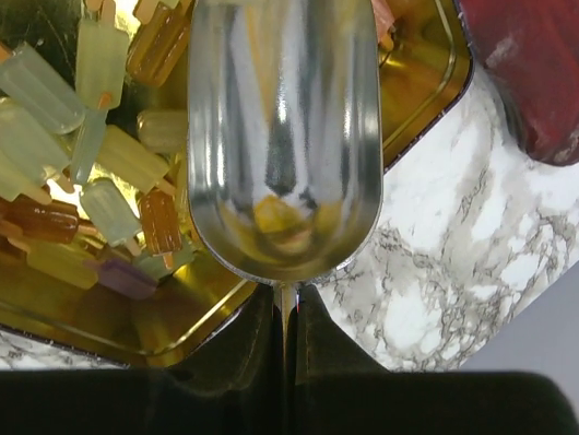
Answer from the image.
Q1. Camera-wise, the metal scoop located at 282,114 or the red-brown slab located at 545,59, which is closer?
A1. The metal scoop.

Q2. How far does pixel 40,20 lie from the point of view of this shot, in metres?
A2. 0.134 m.

Q3. Pixel 486,101 — depth, in metres?
A3. 0.244 m.

